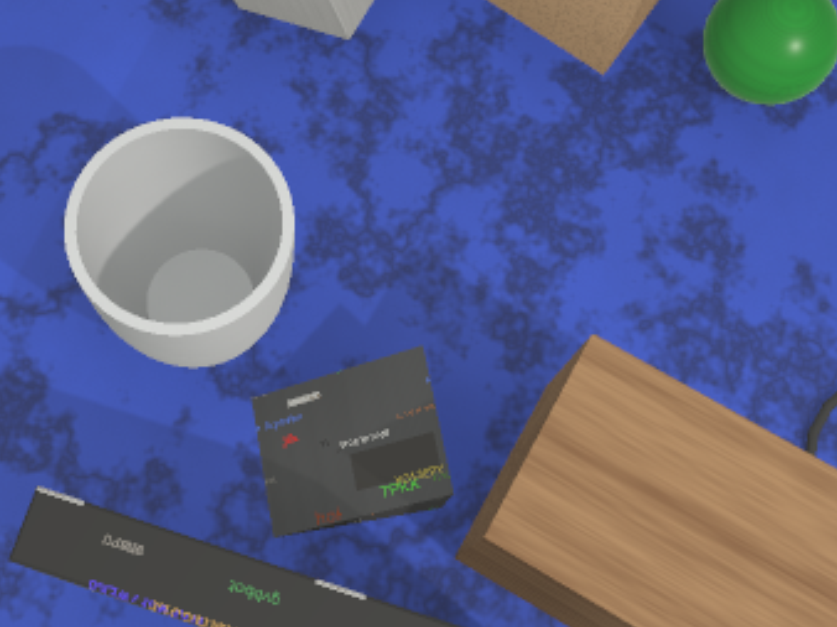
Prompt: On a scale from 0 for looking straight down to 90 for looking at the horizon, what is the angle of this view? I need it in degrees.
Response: around 16°

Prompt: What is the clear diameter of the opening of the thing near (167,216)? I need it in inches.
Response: around 2.1 inches

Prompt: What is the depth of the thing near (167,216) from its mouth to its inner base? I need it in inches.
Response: around 2.9 inches

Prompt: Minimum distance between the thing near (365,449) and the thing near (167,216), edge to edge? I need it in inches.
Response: around 0.6 inches

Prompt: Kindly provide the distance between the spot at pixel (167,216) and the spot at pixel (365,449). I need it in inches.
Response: around 3.7 inches

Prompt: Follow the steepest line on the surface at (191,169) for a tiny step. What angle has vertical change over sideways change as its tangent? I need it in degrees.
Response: around 86°

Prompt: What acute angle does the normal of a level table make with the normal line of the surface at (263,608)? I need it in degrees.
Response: around 0°

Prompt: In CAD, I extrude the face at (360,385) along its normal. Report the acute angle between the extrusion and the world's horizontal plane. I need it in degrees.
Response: around 57°

